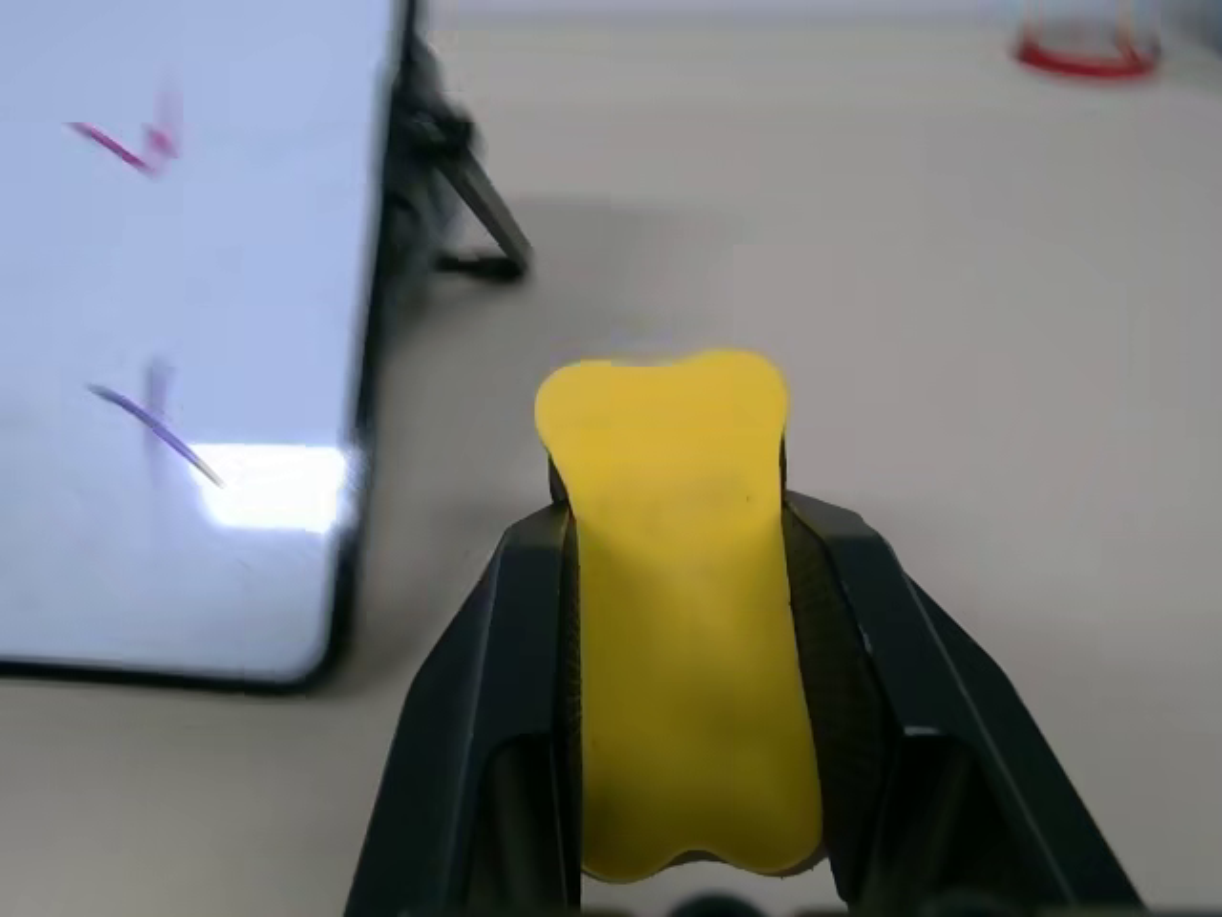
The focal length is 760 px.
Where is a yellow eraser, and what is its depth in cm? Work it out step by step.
Position in the image: (674, 554)
Opposite edges: (658, 365), (699, 852)
Size in the image = sqrt((699 - 658)**2 + (852 - 365)**2) = 489 px
Actual size ~ 6.0 cm
Depth = focal length * actual size / size in the image = 760 * 6.0 / 489 = 9.3 cm
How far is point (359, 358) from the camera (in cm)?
17.5
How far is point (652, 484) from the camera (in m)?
0.095
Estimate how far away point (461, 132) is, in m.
0.202
